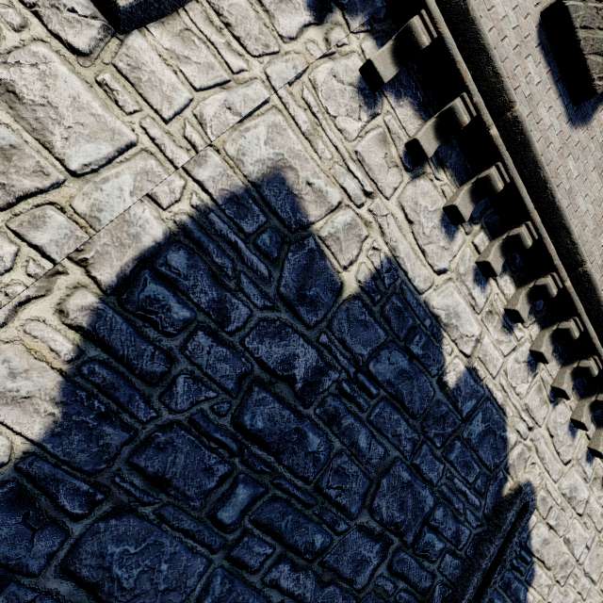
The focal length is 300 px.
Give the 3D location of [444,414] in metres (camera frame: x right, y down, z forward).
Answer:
(2.07, 1.63, 4.37)

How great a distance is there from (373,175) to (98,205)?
291cm

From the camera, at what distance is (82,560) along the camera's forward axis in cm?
264

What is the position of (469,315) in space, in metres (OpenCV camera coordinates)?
(2.50, 0.20, 4.48)

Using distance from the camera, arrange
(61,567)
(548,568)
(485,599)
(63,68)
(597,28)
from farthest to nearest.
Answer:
(548,568)
(485,599)
(597,28)
(61,567)
(63,68)

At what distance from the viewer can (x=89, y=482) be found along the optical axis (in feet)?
8.63

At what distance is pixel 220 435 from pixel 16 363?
1.82m

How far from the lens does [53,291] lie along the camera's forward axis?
8.07 ft

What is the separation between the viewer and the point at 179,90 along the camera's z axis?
107 inches

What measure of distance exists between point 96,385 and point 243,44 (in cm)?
347

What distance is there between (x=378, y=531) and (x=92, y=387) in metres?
3.89

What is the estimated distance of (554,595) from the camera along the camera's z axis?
586 centimetres

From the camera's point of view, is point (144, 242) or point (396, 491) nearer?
point (144, 242)

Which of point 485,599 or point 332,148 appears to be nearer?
point 332,148

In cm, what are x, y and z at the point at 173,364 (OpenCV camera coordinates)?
(-121, 59, 286)

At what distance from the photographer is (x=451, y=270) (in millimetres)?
4285

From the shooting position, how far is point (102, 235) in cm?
258

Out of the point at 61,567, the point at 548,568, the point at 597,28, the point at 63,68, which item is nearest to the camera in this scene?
the point at 63,68

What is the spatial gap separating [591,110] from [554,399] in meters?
4.81

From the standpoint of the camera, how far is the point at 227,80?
2893mm

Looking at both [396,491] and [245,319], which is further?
[396,491]

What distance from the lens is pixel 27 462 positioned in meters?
2.45

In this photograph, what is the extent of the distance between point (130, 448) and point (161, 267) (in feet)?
5.52
